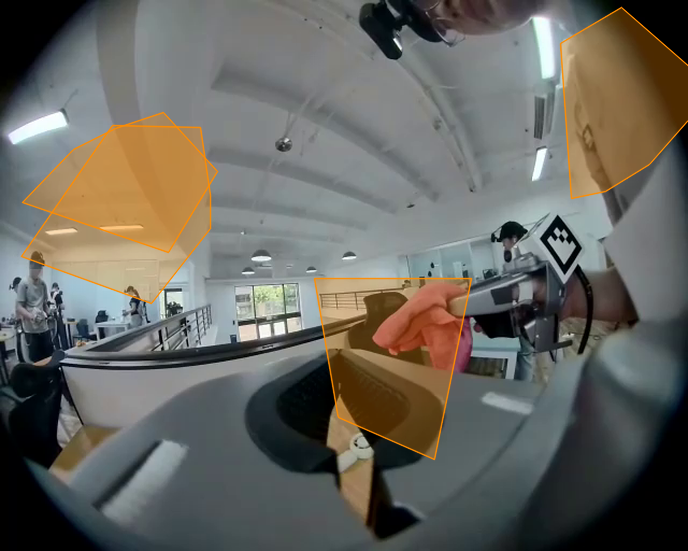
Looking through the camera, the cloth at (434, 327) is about 19 cm away.
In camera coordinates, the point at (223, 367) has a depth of 46 cm.
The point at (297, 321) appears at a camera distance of 638 cm.
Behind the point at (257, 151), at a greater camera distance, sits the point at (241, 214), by 174 cm.
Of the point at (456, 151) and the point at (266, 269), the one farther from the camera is the point at (266, 269).
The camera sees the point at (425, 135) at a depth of 220 cm.
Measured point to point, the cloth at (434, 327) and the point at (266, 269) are 712 cm apart.
